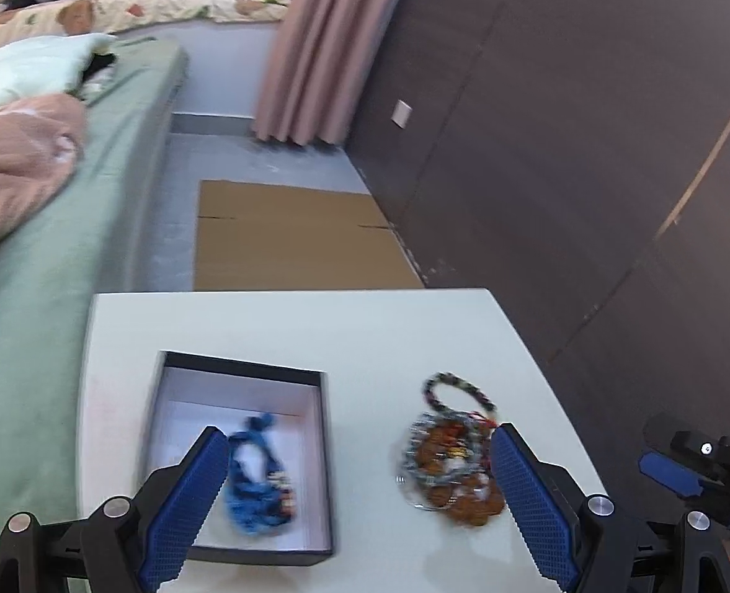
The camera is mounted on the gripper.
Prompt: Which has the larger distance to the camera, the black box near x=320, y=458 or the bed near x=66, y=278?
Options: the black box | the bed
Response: the bed

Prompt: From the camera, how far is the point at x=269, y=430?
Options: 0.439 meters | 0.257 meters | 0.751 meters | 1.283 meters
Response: 0.257 meters

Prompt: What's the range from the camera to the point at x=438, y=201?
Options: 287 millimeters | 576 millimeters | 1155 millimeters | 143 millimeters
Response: 1155 millimeters

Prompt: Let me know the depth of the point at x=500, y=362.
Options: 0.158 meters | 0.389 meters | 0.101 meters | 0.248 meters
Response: 0.389 meters

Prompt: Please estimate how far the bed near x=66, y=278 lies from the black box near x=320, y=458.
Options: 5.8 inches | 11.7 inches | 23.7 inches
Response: 11.7 inches

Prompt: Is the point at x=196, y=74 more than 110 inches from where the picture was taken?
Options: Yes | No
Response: No

